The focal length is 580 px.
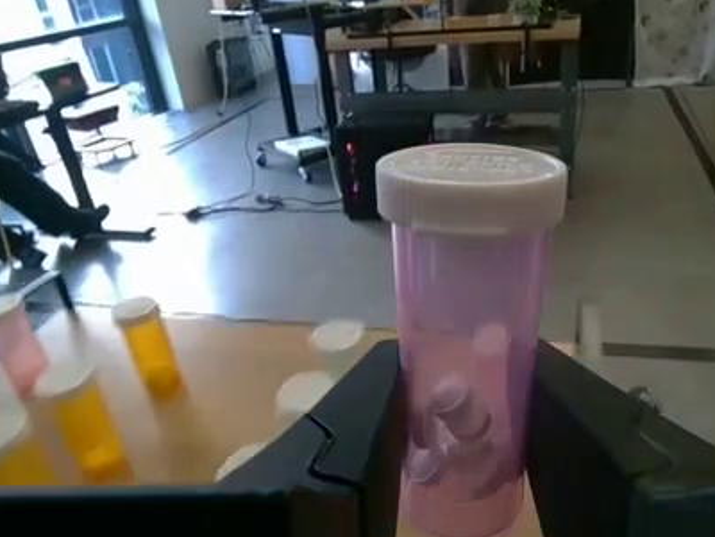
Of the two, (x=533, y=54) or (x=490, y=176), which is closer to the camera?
(x=490, y=176)

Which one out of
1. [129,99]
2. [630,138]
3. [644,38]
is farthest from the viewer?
[129,99]

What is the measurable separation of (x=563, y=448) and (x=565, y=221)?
289.5cm

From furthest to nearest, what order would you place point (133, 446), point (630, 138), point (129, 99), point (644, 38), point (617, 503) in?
point (129, 99) > point (644, 38) > point (630, 138) > point (133, 446) > point (617, 503)

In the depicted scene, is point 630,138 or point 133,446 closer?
point 133,446

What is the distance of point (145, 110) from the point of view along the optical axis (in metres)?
5.342

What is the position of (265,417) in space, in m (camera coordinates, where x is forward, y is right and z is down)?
(0.348, -0.053, 0.088)

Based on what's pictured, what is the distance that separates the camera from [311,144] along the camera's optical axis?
12.496 ft

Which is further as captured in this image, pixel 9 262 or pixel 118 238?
pixel 118 238

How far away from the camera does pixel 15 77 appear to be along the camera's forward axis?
3.132m

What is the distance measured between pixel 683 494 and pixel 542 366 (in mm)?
39

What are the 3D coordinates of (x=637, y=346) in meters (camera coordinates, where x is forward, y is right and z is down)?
(1.896, 0.952, 0.265)

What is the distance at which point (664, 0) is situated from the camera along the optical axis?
4.145 m

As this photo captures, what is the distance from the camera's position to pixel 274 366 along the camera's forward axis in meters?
0.393

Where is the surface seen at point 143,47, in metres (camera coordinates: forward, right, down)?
(5.190, -1.842, -1.921)

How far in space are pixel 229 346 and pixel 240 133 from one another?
4.625 meters

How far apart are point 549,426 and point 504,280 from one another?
0.071ft

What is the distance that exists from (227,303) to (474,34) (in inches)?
66.24

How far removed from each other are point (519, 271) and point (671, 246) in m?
2.718

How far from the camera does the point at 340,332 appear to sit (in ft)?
1.004

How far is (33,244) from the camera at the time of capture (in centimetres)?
303.1

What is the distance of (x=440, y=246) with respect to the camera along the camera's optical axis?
8.0 centimetres

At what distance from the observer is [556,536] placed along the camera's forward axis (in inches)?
3.10
